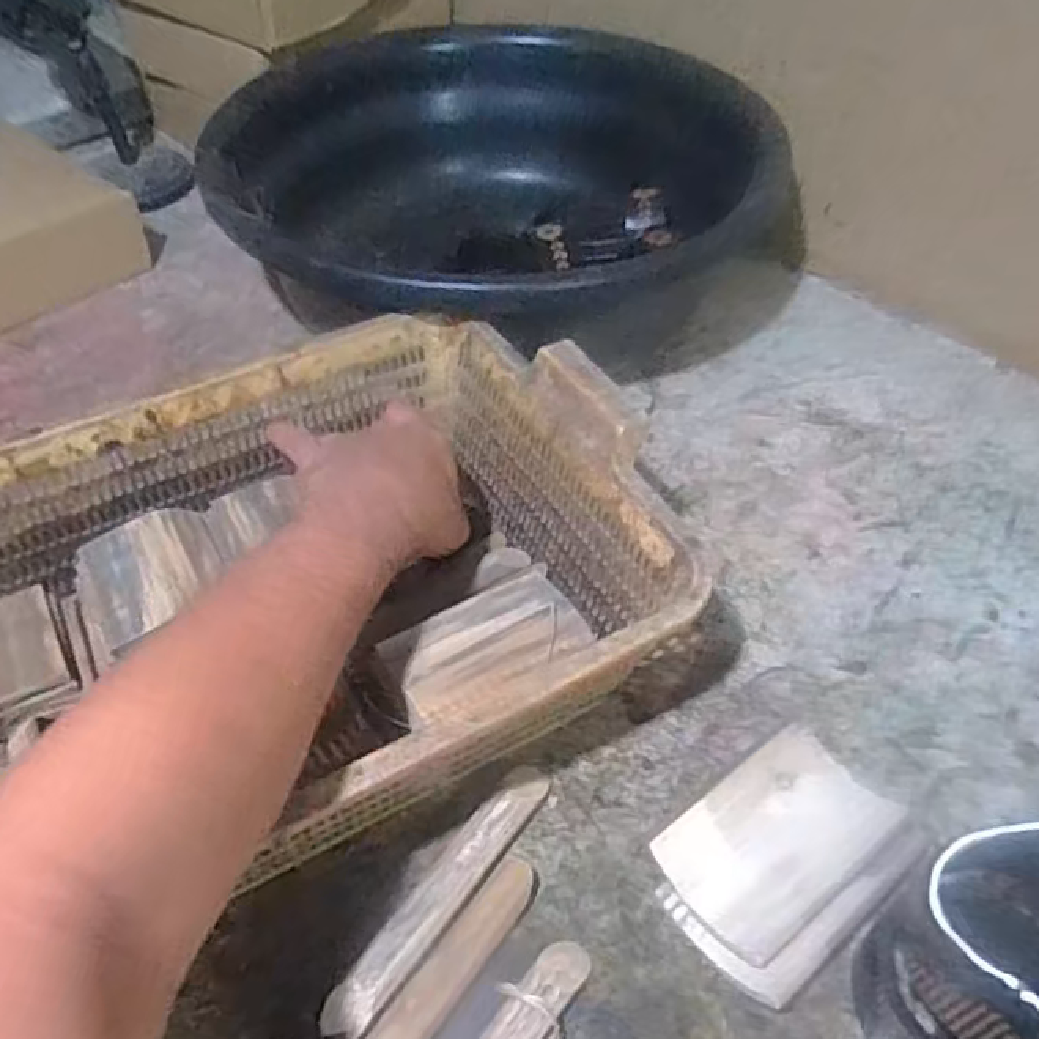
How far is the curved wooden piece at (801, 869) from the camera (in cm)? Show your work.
Endpoints: (854, 773), (695, 948)
True size ≈ 11.6 cm
Apparent size = sqrt((854 - 695)^2 + (948 - 773)^2) = 236 px
Focal length ≈ 890 px
Distance from the camera = focal length * true size / apparent size = 890 * 11.6 / 236 = 43.7 cm
